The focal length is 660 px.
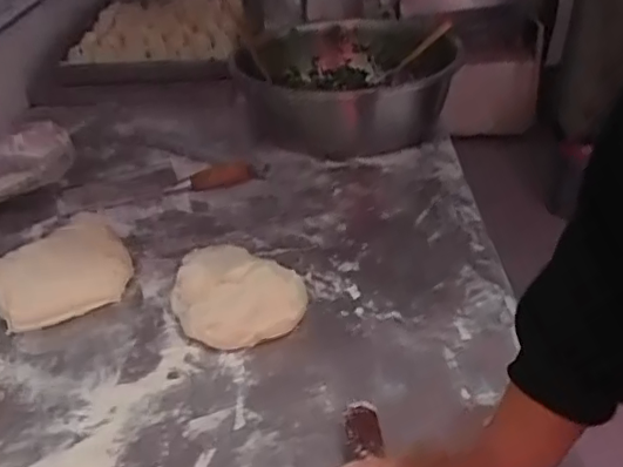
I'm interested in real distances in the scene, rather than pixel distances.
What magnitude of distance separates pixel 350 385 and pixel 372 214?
0.335 meters

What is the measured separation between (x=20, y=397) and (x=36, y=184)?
41.4 cm

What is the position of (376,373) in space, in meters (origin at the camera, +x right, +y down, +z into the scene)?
(0.066, 0.144, 0.680)

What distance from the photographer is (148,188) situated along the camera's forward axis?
99.5 cm

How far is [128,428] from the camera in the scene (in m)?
0.627

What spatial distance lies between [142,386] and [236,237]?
0.282 meters

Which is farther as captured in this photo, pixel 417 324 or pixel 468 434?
pixel 417 324

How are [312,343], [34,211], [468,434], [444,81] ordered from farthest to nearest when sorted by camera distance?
[444,81], [34,211], [312,343], [468,434]

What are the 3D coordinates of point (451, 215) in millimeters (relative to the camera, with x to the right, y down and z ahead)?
(194, -25, 924)

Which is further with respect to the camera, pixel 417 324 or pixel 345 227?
pixel 345 227

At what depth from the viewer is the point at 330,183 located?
3.301 feet

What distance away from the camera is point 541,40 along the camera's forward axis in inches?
102.25

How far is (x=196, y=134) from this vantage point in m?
1.291

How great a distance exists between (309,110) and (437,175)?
0.392m

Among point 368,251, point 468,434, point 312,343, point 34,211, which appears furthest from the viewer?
point 34,211

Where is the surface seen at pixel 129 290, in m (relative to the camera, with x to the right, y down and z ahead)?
(-0.215, 0.067, 0.783)

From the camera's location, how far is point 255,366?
2.246ft

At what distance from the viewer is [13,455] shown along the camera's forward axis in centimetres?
59.7

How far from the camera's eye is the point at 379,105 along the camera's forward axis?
3.458 feet

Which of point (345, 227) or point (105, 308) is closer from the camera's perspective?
point (105, 308)

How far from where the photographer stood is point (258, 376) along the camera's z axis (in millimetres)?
674

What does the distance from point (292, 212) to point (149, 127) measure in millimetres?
423

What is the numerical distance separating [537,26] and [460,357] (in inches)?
88.85
